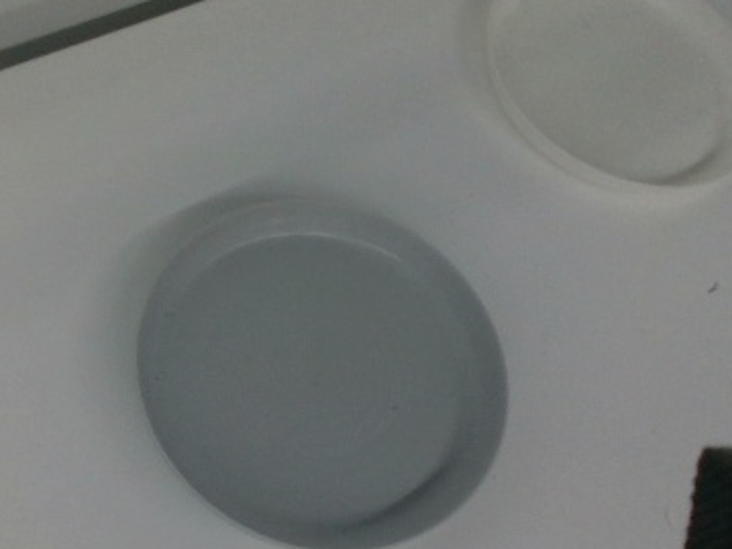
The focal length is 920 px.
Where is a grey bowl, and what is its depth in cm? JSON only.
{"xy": [321, 386], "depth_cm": 45.6}
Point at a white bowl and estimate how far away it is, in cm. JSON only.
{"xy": [616, 68], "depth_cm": 60.6}
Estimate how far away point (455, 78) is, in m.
0.579
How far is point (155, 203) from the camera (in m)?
0.497
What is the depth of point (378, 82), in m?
0.566
